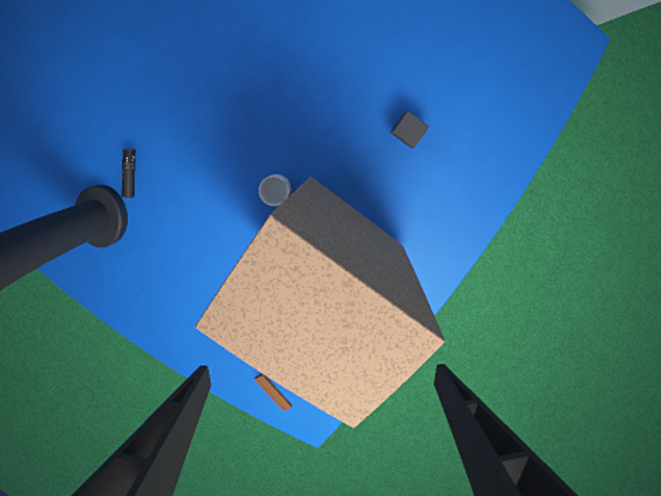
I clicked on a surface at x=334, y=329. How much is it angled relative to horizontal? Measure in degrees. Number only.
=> 0
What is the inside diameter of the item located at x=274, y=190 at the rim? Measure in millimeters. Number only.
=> 32
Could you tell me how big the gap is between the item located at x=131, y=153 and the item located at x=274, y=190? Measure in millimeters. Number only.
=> 179
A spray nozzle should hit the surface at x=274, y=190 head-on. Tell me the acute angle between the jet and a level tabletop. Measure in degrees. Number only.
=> 89
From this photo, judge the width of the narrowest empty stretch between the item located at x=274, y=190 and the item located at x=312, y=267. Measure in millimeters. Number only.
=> 7
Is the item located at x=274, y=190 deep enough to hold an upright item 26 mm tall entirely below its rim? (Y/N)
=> N.
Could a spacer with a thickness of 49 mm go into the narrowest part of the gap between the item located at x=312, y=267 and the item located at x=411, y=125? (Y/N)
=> Y.
